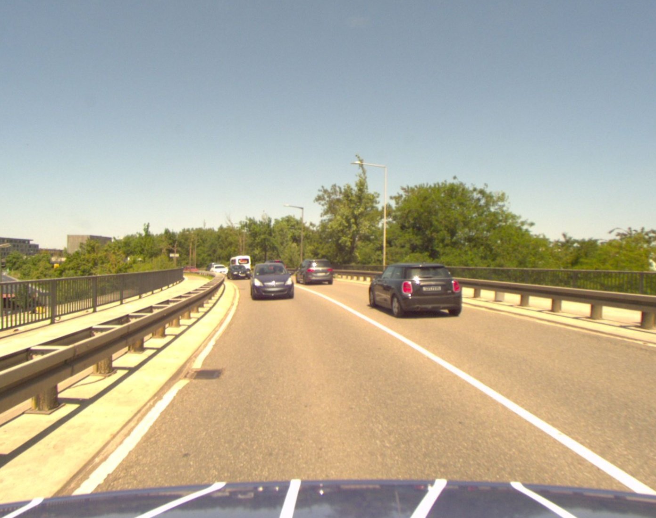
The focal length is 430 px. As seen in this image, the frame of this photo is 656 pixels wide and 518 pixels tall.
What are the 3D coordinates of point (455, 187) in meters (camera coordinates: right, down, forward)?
(9.73, -5.47, 34.04)

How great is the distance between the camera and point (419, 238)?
35.2 m

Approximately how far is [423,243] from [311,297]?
18.5 meters

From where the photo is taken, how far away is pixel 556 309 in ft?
36.2

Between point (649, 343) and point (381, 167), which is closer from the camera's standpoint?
point (649, 343)

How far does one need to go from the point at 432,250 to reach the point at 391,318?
24.5 metres

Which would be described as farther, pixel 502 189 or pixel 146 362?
pixel 502 189

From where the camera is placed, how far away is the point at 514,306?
43.8 ft

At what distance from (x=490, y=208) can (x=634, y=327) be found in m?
26.6

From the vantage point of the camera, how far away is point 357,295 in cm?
1864

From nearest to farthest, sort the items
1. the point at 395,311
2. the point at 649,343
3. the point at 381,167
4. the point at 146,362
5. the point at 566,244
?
the point at 146,362 → the point at 649,343 → the point at 395,311 → the point at 381,167 → the point at 566,244

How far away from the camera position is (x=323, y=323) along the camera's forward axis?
1108 centimetres

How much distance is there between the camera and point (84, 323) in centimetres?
1013

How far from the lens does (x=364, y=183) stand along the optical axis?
135ft

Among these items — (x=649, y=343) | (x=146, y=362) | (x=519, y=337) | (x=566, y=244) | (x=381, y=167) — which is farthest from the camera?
(x=566, y=244)

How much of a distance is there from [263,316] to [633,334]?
884cm

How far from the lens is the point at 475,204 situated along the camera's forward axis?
34668 millimetres

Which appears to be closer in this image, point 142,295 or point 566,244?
point 142,295

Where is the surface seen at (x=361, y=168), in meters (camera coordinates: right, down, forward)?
(3.05, -8.50, 40.95)

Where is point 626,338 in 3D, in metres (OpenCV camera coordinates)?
(5.40, 1.46, 8.23)

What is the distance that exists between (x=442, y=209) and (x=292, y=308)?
2198 centimetres

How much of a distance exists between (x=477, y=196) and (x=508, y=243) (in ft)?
15.3

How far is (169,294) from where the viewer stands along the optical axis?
18.8 m
